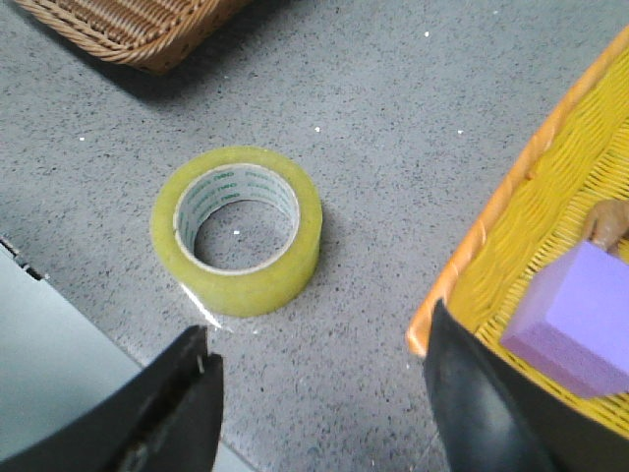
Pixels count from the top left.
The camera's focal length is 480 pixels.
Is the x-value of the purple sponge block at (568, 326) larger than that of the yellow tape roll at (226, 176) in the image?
yes
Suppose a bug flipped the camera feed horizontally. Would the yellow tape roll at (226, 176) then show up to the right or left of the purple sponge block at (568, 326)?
right
